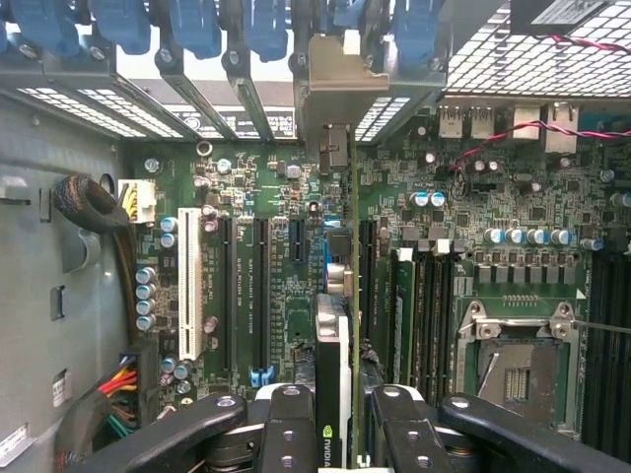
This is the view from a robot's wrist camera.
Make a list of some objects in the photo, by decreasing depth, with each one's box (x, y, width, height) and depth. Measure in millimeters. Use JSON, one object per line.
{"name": "green computer motherboard", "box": [126, 115, 505, 322], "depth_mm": 234}
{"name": "black RAM slot", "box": [218, 218, 19, 153], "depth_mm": 228}
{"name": "blue silver capacitor", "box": [161, 357, 16, 16], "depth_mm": 225}
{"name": "black RAM slot", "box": [359, 221, 18, 118], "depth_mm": 223}
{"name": "black RAM slot", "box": [252, 219, 19, 152], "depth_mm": 223}
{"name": "blue silver capacitor", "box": [136, 313, 20, 18], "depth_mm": 222}
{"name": "blue silver capacitor", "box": [136, 299, 19, 16], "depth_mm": 222}
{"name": "blue silver capacitor", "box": [135, 283, 21, 17], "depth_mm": 221}
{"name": "blue silver capacitor", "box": [135, 267, 21, 18], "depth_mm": 221}
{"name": "black RAM slot", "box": [289, 219, 18, 43], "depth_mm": 221}
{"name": "blue plastic clip", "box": [250, 366, 25, 22], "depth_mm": 221}
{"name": "blue silver capacitor", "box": [160, 234, 16, 14], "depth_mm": 220}
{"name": "blue silver capacitor", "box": [160, 217, 17, 16], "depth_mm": 220}
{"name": "white PCI slot", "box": [177, 208, 25, 153], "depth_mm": 215}
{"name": "blue plastic clip", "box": [391, 0, 51, 67], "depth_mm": 105}
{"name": "blue plastic clip", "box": [90, 0, 61, 55], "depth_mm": 103}
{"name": "blue plastic clip", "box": [243, 0, 45, 62], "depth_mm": 103}
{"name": "blue plastic clip", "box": [169, 0, 53, 59], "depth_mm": 103}
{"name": "blue plastic clip", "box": [10, 0, 70, 57], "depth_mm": 103}

